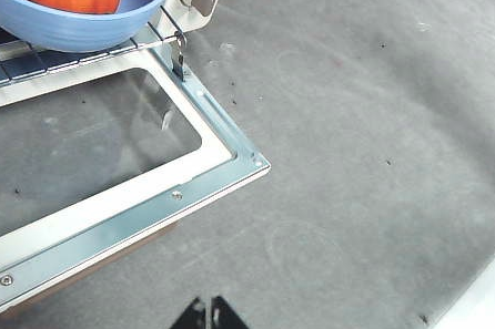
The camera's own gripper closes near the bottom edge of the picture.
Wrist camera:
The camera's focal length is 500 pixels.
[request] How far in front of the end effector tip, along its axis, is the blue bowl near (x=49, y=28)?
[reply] 19.3 centimetres
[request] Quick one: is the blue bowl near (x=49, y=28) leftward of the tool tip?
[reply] yes
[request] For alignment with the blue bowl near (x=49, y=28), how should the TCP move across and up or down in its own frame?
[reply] left: 9.1 centimetres / up: 5.8 centimetres
